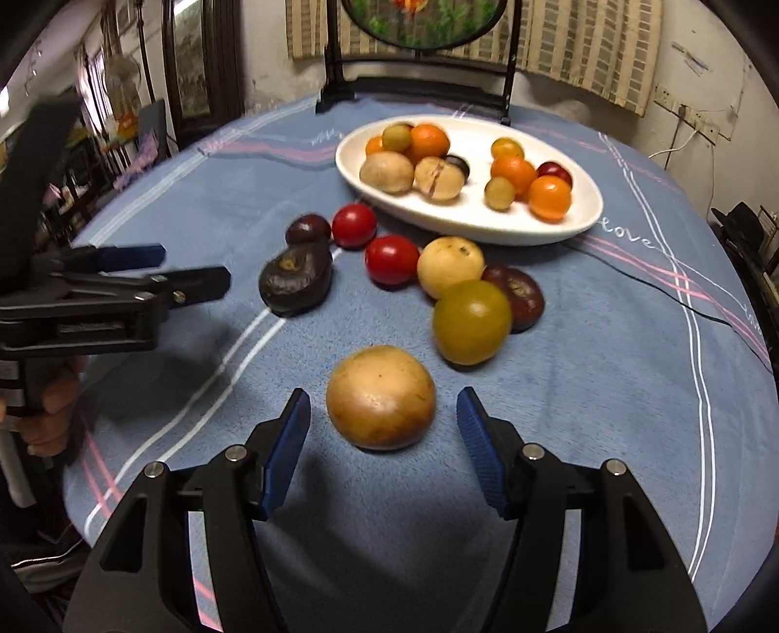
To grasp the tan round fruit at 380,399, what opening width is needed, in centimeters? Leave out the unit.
4.4

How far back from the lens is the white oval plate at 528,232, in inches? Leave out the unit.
6.5

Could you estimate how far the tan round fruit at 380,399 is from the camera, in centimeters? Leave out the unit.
10.8

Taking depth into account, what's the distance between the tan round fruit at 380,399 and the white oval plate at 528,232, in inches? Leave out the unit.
5.4

